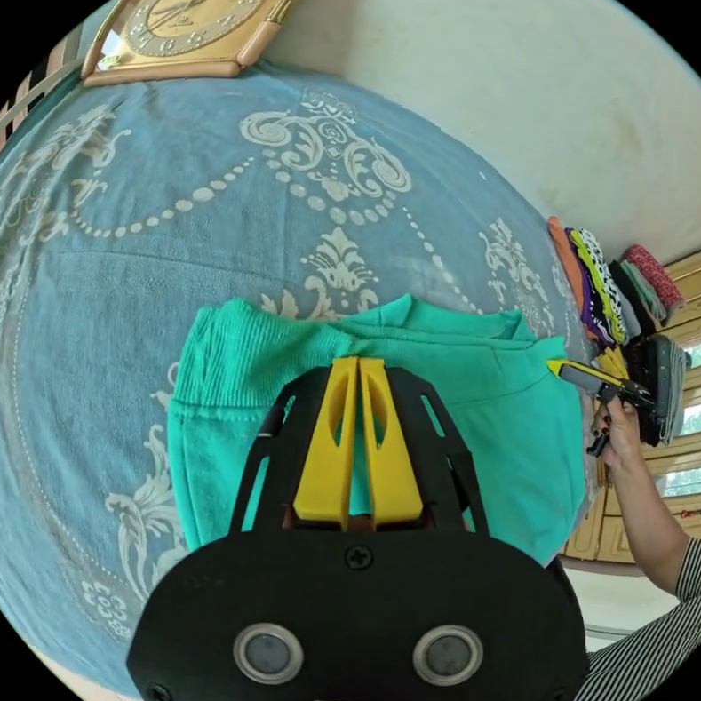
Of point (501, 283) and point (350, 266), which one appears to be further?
point (501, 283)

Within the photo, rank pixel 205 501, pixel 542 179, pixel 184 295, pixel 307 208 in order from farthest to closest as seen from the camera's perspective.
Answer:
pixel 542 179, pixel 307 208, pixel 184 295, pixel 205 501

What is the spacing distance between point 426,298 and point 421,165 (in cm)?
47.3

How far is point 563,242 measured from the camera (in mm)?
1089

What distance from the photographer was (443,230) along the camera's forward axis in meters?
0.551

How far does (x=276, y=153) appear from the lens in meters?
0.396

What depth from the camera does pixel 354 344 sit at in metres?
0.318

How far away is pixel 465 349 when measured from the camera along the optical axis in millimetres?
431

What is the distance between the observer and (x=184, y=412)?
203 mm

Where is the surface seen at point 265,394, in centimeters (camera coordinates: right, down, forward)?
(-8.9, 4.5, 24.8)

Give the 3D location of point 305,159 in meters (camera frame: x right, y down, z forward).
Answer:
(-0.094, -0.387, 0.421)

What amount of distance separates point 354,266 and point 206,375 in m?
0.282

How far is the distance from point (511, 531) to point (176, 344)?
25.89 inches

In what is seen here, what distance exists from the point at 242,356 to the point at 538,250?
1.285 meters

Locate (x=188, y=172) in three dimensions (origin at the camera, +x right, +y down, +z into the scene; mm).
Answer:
(-271, -302, 309)

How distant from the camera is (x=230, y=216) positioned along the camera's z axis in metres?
0.327

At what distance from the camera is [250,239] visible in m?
0.333

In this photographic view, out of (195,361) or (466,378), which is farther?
(466,378)

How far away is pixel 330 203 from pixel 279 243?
14.4 cm

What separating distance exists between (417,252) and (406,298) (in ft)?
0.568

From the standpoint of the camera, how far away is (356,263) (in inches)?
15.94

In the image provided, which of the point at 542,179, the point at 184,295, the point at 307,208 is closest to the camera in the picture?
the point at 184,295

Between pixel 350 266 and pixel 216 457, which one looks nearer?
pixel 216 457
